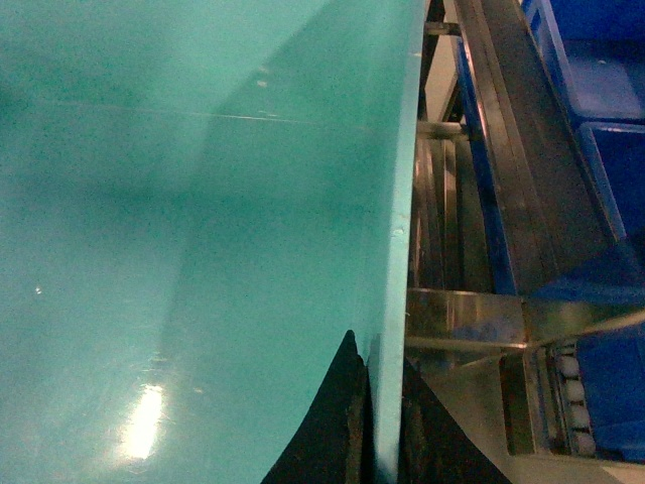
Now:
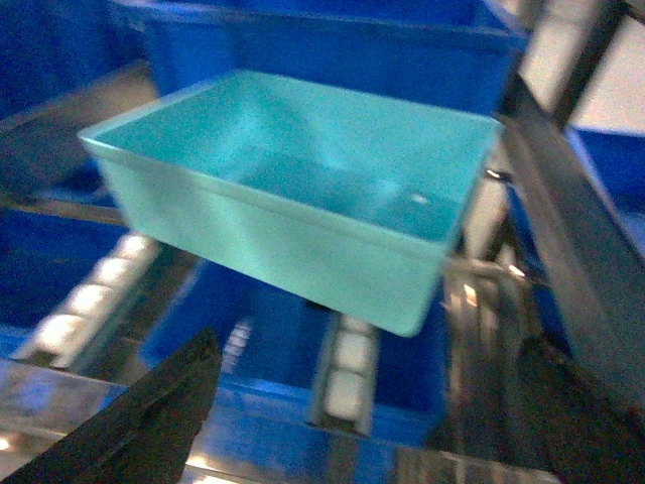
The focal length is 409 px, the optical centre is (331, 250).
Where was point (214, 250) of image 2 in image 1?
hidden
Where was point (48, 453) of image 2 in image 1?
on the gripper
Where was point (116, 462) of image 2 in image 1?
on the gripper
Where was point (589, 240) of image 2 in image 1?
[522, 90]
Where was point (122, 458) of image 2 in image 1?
on the gripper
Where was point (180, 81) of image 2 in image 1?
out of view
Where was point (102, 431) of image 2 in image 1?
on the gripper
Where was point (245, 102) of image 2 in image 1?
out of view
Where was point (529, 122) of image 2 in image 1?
out of view
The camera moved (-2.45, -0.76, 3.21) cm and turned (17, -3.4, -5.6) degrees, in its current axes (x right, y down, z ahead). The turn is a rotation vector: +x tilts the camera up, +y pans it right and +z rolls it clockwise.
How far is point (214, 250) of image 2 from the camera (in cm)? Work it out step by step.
Match in image 1: hidden, so can't triangulate
Estimated depth ≈ 37.1 cm
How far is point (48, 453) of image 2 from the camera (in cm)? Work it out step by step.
Match in image 1: it moves with the camera, so can't triangulate
Estimated depth ≈ 6.2 cm
